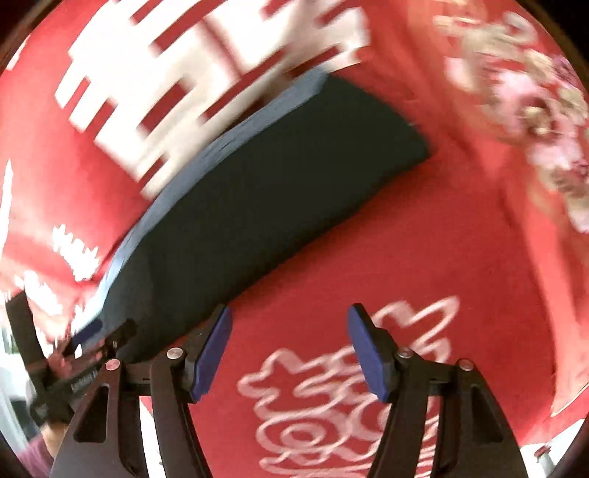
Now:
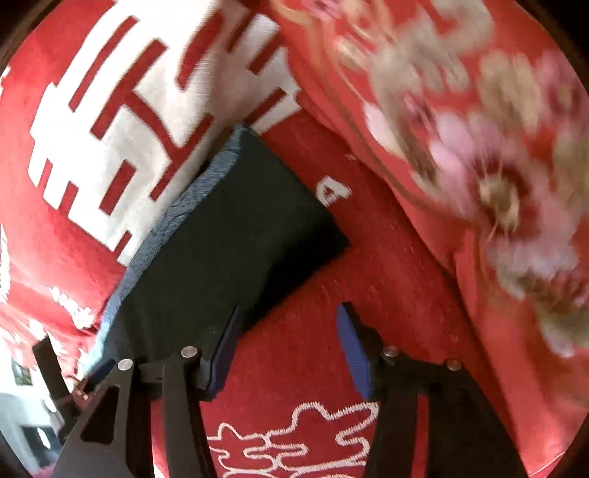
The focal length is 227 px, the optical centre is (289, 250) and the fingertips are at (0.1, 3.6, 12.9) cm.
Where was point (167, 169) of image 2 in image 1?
[226, 93]
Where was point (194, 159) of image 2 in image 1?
[258, 87]
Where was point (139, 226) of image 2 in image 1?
[179, 150]
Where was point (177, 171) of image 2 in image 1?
[237, 96]
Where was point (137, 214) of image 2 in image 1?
[180, 136]
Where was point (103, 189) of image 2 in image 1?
[148, 107]
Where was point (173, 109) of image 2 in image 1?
[251, 34]
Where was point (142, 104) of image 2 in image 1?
[217, 25]
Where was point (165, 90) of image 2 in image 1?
[248, 16]
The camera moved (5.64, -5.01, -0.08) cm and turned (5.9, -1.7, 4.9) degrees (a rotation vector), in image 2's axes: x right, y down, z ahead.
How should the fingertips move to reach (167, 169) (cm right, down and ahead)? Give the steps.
Same point in image 1: (226, 93)
Lens distortion: too large to triangulate
Estimated depth ≈ 19.7 cm
Right of the camera ≈ -12.4 cm
Down from the camera ≈ -8.3 cm
Offset = (right, down, depth) - fingertips = (-12.4, -8.3, 19.7) - (0.1, 3.6, 12.9) = (-12.5, -11.9, 6.8) cm
If I closed now, would that point be between the fingertips? no
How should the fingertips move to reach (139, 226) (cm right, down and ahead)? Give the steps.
Same point in image 1: (179, 150)
Lens distortion: too large to triangulate
Estimated depth ≈ 23.2 cm
Right of the camera ≈ -18.3 cm
Down from the camera ≈ -2.9 cm
Offset = (right, down, depth) - fingertips = (-18.3, -2.9, 23.2) - (0.1, 3.6, 12.9) = (-18.4, -6.5, 10.3) cm
If I closed now, would that point be between the fingertips? no
